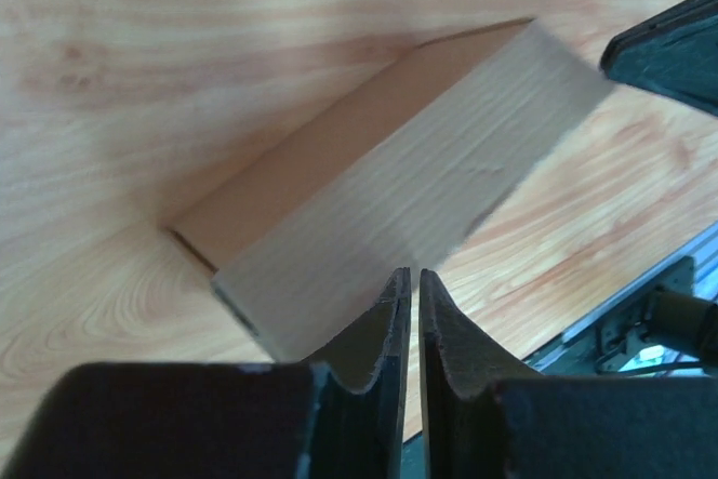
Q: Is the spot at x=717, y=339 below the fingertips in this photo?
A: Yes.
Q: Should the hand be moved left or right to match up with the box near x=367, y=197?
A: Left.
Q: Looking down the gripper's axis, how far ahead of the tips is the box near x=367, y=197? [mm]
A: 30 mm.
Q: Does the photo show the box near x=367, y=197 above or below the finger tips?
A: Above.
